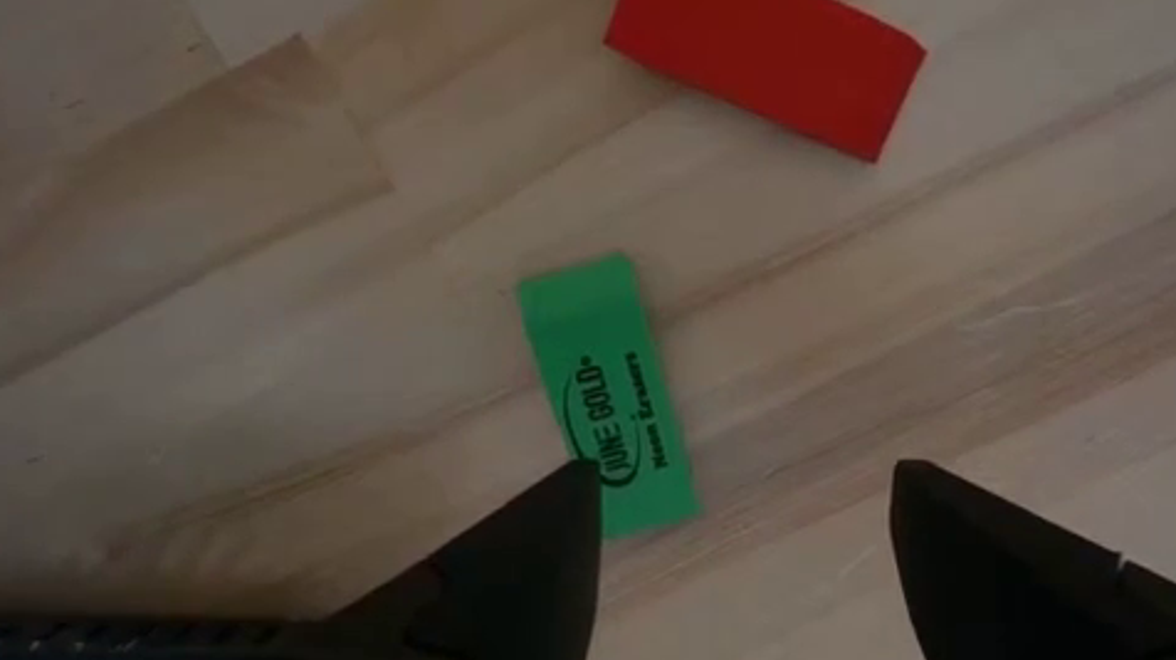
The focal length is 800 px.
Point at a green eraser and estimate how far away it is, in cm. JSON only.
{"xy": [606, 391], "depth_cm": 14.0}
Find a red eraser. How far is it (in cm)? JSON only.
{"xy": [764, 35], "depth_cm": 12.4}
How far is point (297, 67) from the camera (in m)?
0.124
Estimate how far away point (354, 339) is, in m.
0.138
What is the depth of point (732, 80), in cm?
12.6
